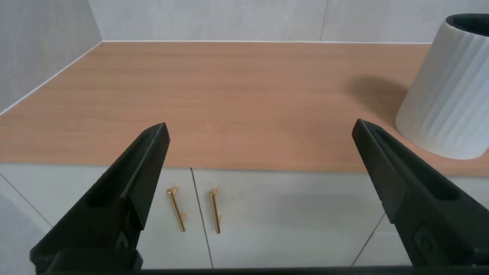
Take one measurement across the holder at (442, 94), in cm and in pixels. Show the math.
True span ≈ 22.7 cm
Endpoints: (442, 24), (442, 156)
Span in the image = 156 - 24 = 132 px
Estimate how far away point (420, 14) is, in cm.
85.2
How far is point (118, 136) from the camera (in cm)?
49.5
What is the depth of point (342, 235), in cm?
63.1
